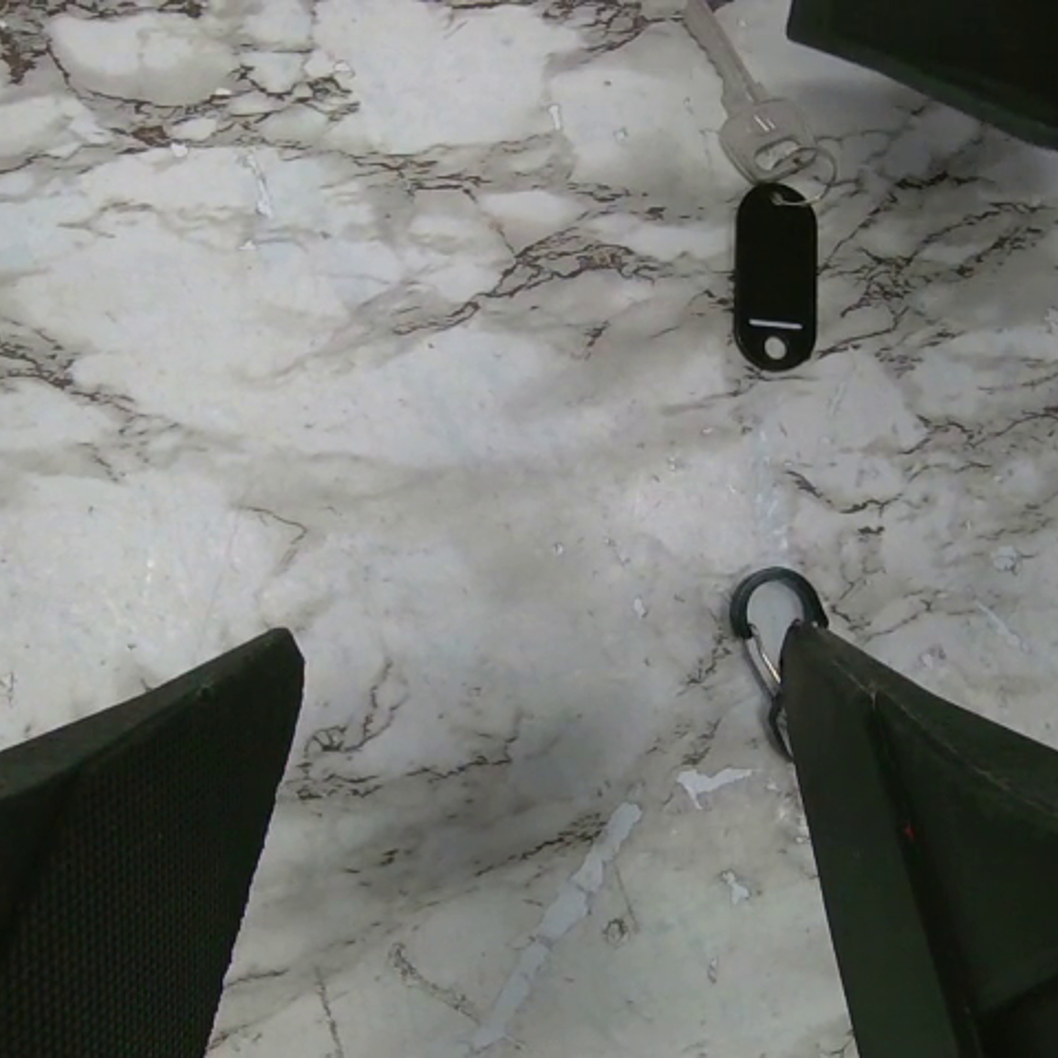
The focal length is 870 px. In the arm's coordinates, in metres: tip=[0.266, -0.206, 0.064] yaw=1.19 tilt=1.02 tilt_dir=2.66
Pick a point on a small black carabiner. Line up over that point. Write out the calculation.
Small black carabiner: at (792, 578)
Where the gripper would land: (512, 651)
Offset right in the image ≈ 0.067 m
Offset up in the image ≈ 0.017 m
Image right, in the arm's axes = (cos(yaw), sin(yaw)) = (cos(1.19), sin(1.19)) = (0.372, 0.928)
Image up, in the arm's axes = (-sin(yaw), cos(yaw)) = (-0.928, 0.372)
Move = offset right × image right + offset up × image up = 0.067 × (0.372, 0.928) + 0.017 × (-0.928, 0.372) = (0.009, 0.069) m
New position = tip + move = (0.266, -0.206) + (0.009, 0.069) = (0.275, -0.137) m
Length of the move = √(0.009² + 0.069²) = 0.070 m
Lined up already (within 0.02 m)? 0.070 ≥ 0.02, so no
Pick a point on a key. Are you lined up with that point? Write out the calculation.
Key: at (768, 144)
Where the gripper would land: (512, 651)
Offset right in the image ≈ 0.066 m
Offset up in the image ≈ 0.131 m
Image right, in the arm's axes = (cos(yaw), sin(yaw)) = (cos(1.19), sin(1.19)) = (0.372, 0.928)
Image up, in the arm's axes = (-sin(yaw), cos(yaw)) = (-0.928, 0.372)
Move = offset right × image right + offset up × image up = 0.066 × (0.372, 0.928) + 0.131 × (-0.928, 0.372) = (-0.097, 0.110) m
New position = tip + move = (0.266, -0.206) + (-0.097, 0.110) = (0.169, -0.096) m
Length of the move = √((-0.097)² + 0.110²) = 0.147 m
Lined up (within 0.02 m)? 0.147 ≥ 0.02, so no
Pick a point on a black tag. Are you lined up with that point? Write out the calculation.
Black tag: at (779, 247)
Where the gripper would land: (512, 651)
Offset right in the image ≈ 0.067 m
Offset up in the image ≈ 0.102 m
Image right, in the arm's axes = (cos(yaw), sin(yaw)) = (cos(1.19), sin(1.19)) = (0.372, 0.928)
Image up, in the arm's axes = (-sin(yaw), cos(yaw)) = (-0.928, 0.372)
Move = offset right × image right + offset up × image up = 0.067 × (0.372, 0.928) + 0.102 × (-0.928, 0.372) = (-0.070, 0.100) m
New position = tip + move = (0.266, -0.206) + (-0.070, 0.100) = (0.196, -0.106) m
Length of the move = √((-0.070)² + 0.100²) = 0.122 m
Lined up (within 0.02 m)? 0.122 ≥ 0.02, so no
